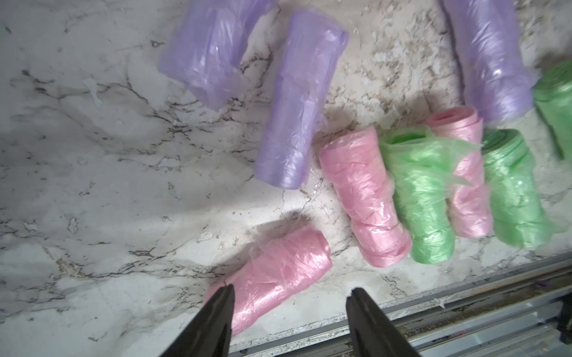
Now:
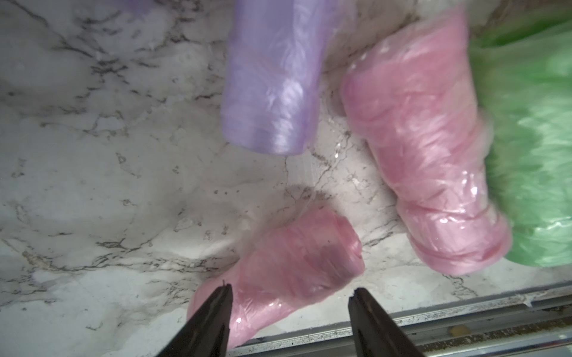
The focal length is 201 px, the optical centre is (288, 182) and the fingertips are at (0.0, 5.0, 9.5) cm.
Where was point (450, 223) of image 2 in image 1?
[378, 233]
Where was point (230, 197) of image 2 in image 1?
[243, 217]
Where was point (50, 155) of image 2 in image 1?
[118, 181]
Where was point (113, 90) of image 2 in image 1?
[178, 142]
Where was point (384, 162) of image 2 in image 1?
[342, 196]
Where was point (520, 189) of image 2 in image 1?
[412, 214]
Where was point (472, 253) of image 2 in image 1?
[391, 251]
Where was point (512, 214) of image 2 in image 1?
[412, 230]
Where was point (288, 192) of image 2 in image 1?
[283, 214]
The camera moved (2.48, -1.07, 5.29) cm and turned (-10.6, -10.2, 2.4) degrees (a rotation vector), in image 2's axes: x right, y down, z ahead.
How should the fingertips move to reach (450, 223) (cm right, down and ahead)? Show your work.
Same point in image 1: (378, 233)
Lens distortion: small, but non-square pixels can throw off triangulation
Depth by eye ≈ 8.1 cm
Right of the camera = (x − centre x) × depth / focal length = (450 − 288) × 8.1 / 201 = 6.5 cm
Down from the camera = (y − centre y) × depth / focal length = (223 − 182) × 8.1 / 201 = 1.7 cm
Offset = (right, down, depth) − fingertips = (6.5, 1.7, 8.1) − (0.0, 5.0, 9.5) = (6.5, -3.3, -1.4) cm
Between the fingers? no
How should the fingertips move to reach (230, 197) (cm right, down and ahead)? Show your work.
Same point in image 1: (243, 217)
Lens distortion: small
Without the rotation = (243, 217) rotated by (10.6, 10.2, -2.4) degrees = (281, 180)
Parallax in x = 281 − 230 = 51 px
Pixels from centre = 281 − 288 = -7 px
Depth = (focal length × move right − pixels from centre × move ahead) / parallax = (201 × 2.48 − (-7) × 5.29) / 51 = (498.48 − (-37.03)) / 51 = 535.51 / 51 = 10.5 cm
Right of the camera = (x − centre x) × depth / focal length = (230 − 288) × 10.5 / 201 = -3.0 cm
Down from the camera = (y − centre y) × depth / focal length = (197 − 182) × 10.5 / 201 = 0.8 cm
Offset = (right, down, depth) − fingertips = (-3.0, 0.8, 10.5) − (0.0, 5.0, 9.5) = (-3.0, -4.2, 1.0) cm
Between the fingers? no
